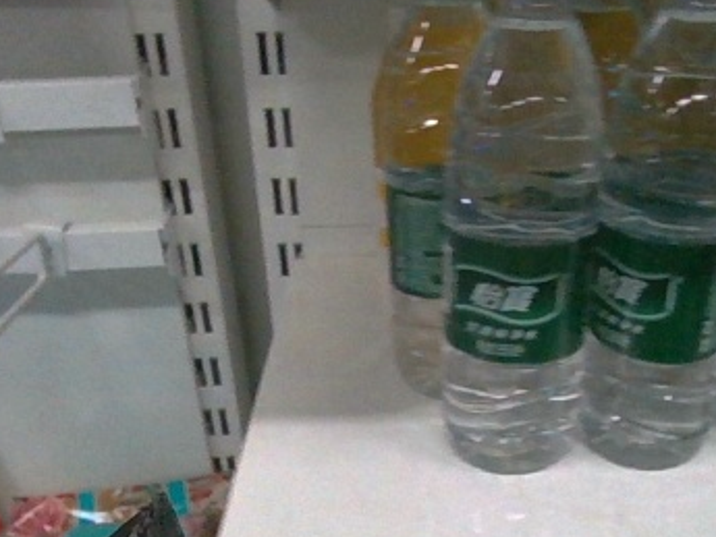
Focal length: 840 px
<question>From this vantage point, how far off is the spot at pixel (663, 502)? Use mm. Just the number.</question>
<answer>350</answer>
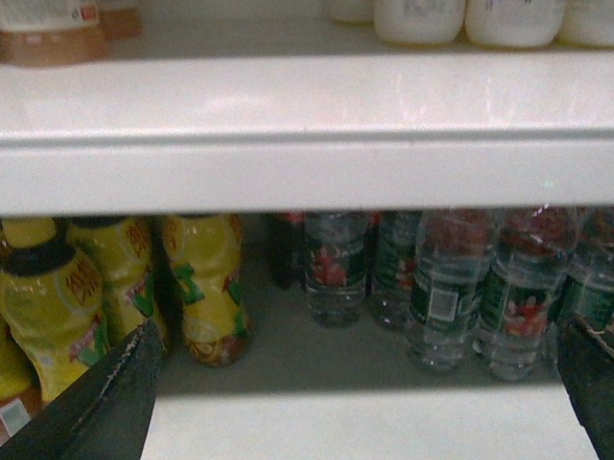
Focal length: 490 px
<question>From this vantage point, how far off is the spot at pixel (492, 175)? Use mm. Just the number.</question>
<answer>207</answer>
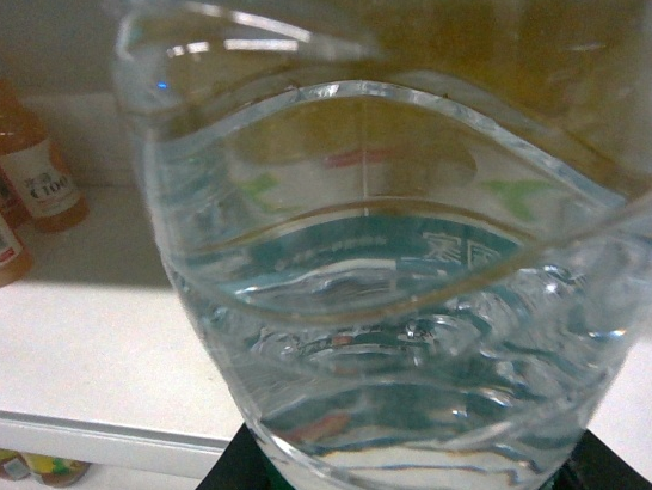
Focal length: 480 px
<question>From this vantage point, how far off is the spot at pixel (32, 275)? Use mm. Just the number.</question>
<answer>519</answer>
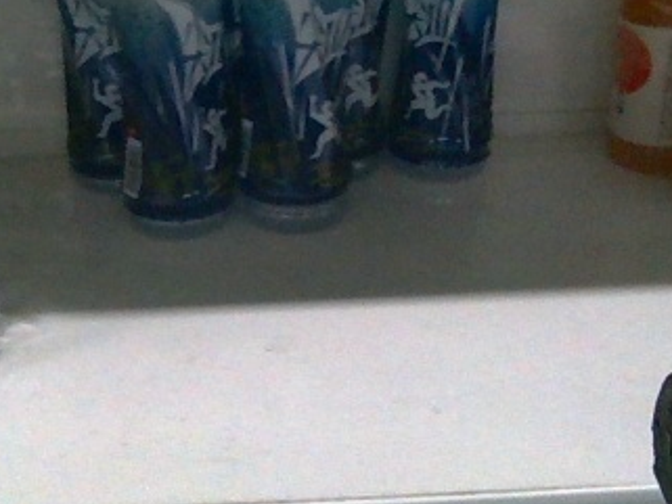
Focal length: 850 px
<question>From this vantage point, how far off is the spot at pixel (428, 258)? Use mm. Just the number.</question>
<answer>492</answer>
